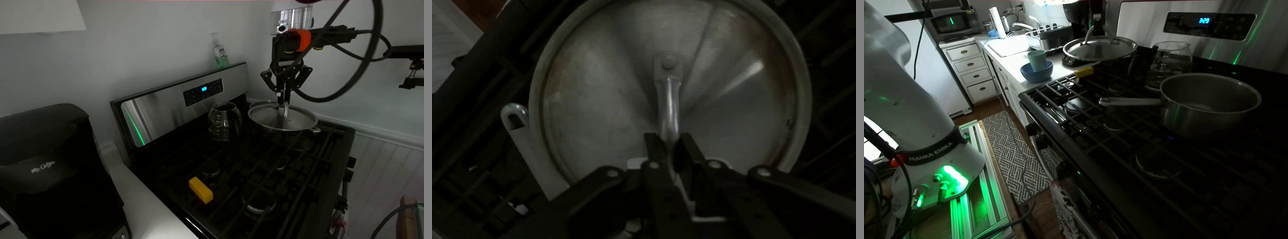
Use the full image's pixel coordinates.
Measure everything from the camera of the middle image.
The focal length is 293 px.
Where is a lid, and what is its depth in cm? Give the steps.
Position in the image: (605, 93)
Edges: (529, 95), (805, 63)
Size in the image = sqrt((805 - 529)^2 + (95 - 63)^2) = 278 px
Real size: about 17.9 cm
Distance from the camera = focal length * real size / size in the image = 293 * 17.9 / 278 = 18.9 cm
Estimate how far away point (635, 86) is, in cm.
18.9
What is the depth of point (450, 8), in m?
1.19
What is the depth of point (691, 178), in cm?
13.9
